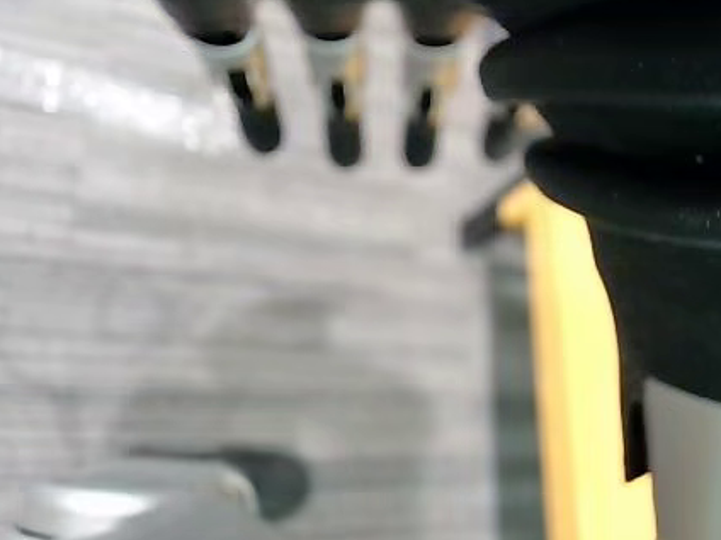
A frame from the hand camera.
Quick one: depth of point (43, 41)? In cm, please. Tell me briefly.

The range from the camera to point (43, 41) is 58.7 centimeters.

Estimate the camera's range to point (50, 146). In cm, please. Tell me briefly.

From where the picture was taken, point (50, 146) is about 55.4 centimeters away.

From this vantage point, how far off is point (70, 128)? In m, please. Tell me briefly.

The z-distance from the camera to point (70, 128) is 0.567 meters.

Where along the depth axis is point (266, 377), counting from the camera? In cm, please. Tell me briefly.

Point (266, 377) sits 55.9 centimeters from the camera.

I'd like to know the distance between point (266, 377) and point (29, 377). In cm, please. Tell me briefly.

Going straight from point (266, 377) to point (29, 377) covers 21.9 centimeters.

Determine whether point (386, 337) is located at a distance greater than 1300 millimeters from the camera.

No

